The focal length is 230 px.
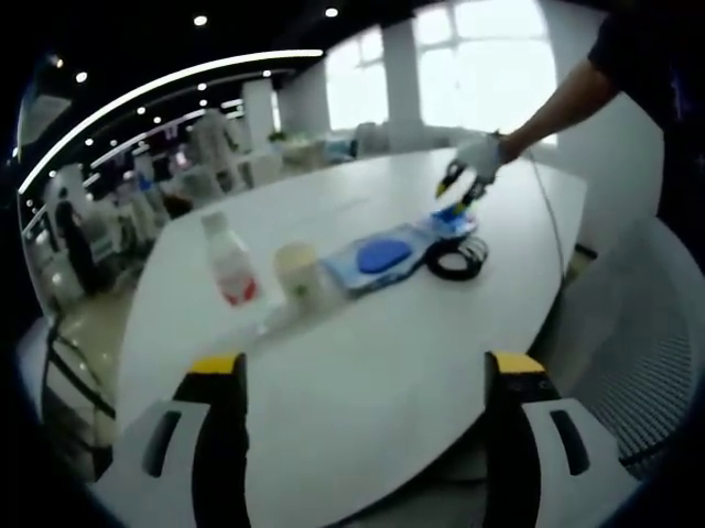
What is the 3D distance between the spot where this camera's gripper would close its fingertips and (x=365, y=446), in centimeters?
13.2

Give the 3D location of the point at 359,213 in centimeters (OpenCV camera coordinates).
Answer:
(-0.6, -11.9, 61.1)

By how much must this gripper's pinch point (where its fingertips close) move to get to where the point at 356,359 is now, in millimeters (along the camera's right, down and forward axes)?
(-4, 67, 132)

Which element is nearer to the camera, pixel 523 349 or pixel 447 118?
pixel 523 349

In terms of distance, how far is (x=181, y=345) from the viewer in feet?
0.871

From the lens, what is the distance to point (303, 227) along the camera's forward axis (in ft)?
1.876

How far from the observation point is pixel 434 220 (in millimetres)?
500

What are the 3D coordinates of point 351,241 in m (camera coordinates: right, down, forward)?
(-0.021, -0.037, 0.491)

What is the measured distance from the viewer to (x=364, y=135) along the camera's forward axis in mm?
2297

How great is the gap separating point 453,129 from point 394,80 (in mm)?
1152

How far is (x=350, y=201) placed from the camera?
0.698 m

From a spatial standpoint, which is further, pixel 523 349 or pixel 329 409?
pixel 523 349

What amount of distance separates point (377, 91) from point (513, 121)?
2.194 meters

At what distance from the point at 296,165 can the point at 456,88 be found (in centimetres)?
262.6

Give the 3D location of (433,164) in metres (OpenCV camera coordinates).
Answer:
(0.377, -0.499, 1.124)

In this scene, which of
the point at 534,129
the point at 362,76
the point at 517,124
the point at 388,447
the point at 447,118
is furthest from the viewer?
the point at 362,76

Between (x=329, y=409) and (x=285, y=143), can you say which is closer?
(x=329, y=409)

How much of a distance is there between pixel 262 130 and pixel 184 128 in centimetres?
289.9

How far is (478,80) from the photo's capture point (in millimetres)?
1750

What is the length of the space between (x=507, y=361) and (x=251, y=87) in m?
6.142

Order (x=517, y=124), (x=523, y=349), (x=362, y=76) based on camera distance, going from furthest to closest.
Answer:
(x=362, y=76) → (x=517, y=124) → (x=523, y=349)

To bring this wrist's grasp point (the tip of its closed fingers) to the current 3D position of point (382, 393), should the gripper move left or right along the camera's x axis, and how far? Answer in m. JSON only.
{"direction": "right", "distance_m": 0.024}

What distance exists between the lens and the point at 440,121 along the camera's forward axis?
2.401 m

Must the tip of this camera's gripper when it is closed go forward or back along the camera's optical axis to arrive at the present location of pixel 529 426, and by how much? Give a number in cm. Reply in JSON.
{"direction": "back", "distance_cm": 7.5}

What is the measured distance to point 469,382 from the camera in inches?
8.31

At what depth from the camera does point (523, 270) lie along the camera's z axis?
0.356 meters

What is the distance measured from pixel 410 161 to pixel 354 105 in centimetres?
312.6
